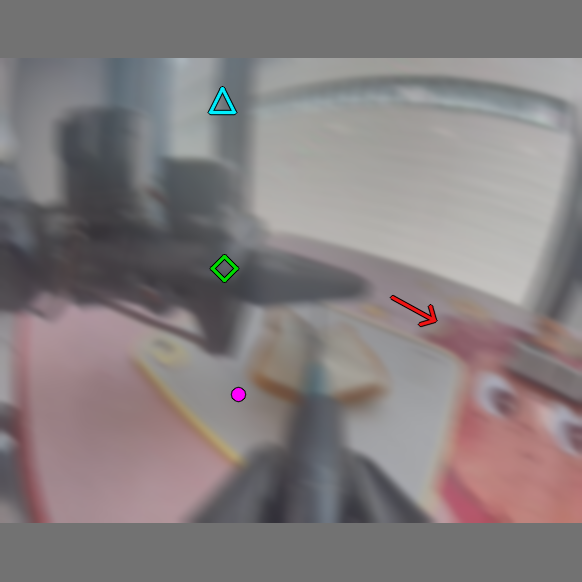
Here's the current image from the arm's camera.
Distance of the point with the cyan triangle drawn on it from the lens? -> roughly 103.0 centimetres
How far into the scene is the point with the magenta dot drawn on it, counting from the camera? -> roughly 17.0 centimetres
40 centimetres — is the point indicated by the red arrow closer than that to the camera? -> yes
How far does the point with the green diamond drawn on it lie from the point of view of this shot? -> roughly 11.2 centimetres
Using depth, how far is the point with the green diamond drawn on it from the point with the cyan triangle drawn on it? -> roughly 132.0 centimetres
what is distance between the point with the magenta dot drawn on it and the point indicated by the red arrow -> roughly 24.9 centimetres
